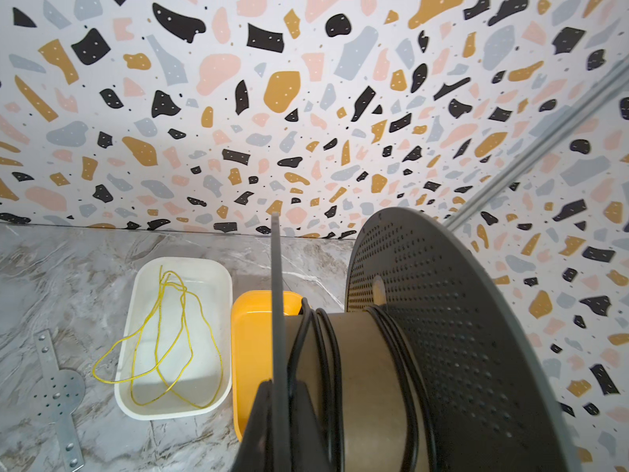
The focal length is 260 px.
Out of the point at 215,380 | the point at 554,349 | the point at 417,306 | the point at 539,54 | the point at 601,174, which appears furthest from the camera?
the point at 554,349

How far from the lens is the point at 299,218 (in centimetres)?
68.1

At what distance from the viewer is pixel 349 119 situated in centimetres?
50.3

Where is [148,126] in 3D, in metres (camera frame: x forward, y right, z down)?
(0.400, -0.264, -0.161)

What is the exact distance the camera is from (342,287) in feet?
2.190

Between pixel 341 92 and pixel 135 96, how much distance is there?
317mm

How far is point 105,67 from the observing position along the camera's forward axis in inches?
12.91

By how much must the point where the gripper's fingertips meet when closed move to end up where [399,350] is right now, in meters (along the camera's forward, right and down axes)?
(0.032, 0.049, -0.007)

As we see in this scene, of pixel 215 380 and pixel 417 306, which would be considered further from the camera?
pixel 215 380

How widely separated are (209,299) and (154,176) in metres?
0.243

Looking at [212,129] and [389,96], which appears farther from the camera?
[389,96]

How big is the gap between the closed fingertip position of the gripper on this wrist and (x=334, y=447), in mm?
28

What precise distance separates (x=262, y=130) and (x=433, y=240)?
1.389 ft

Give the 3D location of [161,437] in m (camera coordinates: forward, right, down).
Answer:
(0.364, -0.232, 0.285)

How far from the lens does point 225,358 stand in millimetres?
451

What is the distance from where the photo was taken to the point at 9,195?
410 mm

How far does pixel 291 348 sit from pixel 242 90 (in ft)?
1.309

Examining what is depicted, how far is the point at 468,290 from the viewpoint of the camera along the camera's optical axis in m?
0.091

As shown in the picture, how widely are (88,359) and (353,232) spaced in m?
0.657

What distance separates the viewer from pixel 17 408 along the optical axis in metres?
0.314

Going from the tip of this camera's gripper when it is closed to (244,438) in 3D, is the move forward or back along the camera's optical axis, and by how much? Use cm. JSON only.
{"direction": "back", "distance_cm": 2.6}

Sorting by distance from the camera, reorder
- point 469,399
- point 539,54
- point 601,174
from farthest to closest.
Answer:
point 601,174 > point 539,54 > point 469,399

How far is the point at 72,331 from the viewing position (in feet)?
1.272

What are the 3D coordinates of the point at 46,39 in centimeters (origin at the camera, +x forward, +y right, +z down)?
(29.0, -31.8, -21.8)

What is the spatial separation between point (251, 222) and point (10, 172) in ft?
1.410

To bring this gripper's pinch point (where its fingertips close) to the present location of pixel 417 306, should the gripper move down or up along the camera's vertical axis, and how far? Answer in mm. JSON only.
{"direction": "up", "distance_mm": 26}

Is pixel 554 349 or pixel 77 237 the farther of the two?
pixel 554 349
